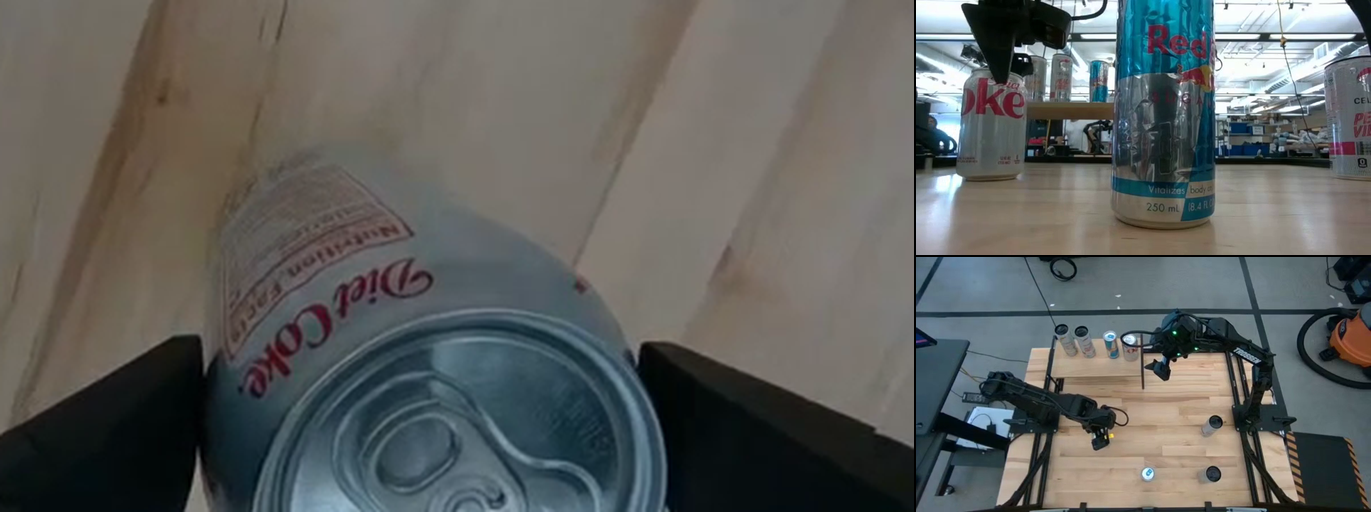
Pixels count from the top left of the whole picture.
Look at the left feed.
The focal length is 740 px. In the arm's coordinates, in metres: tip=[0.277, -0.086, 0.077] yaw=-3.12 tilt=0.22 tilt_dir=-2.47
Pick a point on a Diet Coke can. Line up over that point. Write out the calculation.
Diet Coke can: pixel (422, 439)
Where the gripper would land: (440, 380)
Gap right in the image ≈ -0.007 m
Gap up in the image ≈ 0.000 m
Image right, in the arm's axes = (cos(yaw), sin(yaw)) = (cos(-3.12), sin(-3.12)) = (-1.000, -0.022)
Image up, in the arm's axes = (-sin(yaw), cos(yaw)) = (0.022, -1.000)
Move = gap right · image right + gap up · image up = -0.007 · (-1.000, -0.022) + 0.000 · (0.022, -1.000) = (0.007, 0.000) m
Target = tip + move = (0.277, -0.086) + (0.007, 0.000) = (0.284, -0.086) m
Distance to move = √(0.007² + 0.000²) = 0.007 m
Lined up before the move (within 0.02 m)? 0.007 < 0.02, so yes
